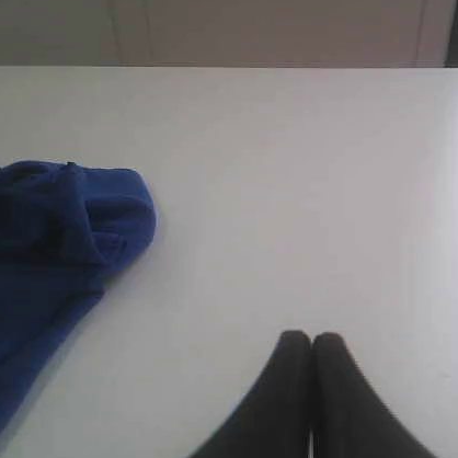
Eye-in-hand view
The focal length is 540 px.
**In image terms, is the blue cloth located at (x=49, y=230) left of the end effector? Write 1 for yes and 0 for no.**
1

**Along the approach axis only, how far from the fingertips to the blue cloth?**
About 238 mm.

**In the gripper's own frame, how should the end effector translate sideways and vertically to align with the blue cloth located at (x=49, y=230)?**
169 mm to the left; 54 mm down.

